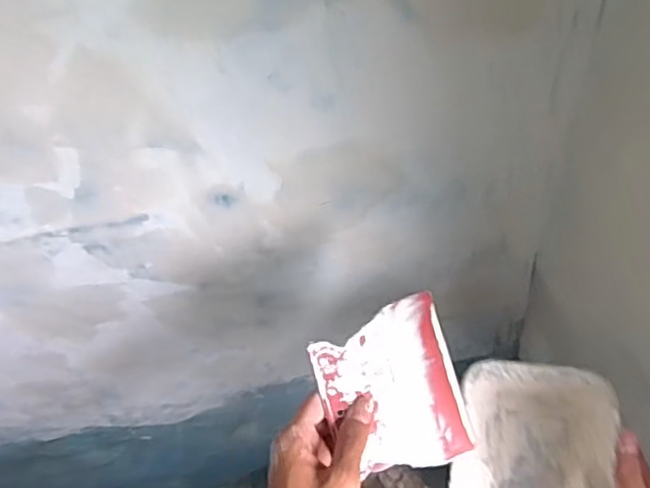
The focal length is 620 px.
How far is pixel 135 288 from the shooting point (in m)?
0.627

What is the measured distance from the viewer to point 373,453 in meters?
0.463

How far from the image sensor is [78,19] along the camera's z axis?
354 mm

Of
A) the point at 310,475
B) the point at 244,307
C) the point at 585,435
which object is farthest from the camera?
the point at 244,307

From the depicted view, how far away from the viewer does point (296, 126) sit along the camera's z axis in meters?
0.468

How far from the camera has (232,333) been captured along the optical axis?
2.503ft

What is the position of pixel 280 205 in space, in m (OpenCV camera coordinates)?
(-0.039, -0.034, 0.542)

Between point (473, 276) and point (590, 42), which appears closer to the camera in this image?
point (590, 42)

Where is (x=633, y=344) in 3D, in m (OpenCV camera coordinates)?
(0.282, 0.092, 0.588)

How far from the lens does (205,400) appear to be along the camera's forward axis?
0.930 m

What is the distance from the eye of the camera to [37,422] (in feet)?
3.047

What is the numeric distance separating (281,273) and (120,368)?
0.305m

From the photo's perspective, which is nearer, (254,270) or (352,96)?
(352,96)

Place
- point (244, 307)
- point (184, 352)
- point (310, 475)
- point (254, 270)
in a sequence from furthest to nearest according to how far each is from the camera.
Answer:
point (184, 352) → point (244, 307) → point (254, 270) → point (310, 475)

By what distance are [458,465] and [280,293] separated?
0.249 m

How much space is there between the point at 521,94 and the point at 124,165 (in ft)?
0.998

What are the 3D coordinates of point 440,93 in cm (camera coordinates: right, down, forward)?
(8.3, -10.9, 44.9)

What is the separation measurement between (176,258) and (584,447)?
39.2cm

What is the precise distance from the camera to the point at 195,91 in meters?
0.416

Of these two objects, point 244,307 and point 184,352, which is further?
point 184,352

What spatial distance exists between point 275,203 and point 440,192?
0.149 meters

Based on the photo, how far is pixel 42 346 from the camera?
692 millimetres

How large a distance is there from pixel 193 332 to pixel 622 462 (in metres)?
0.471
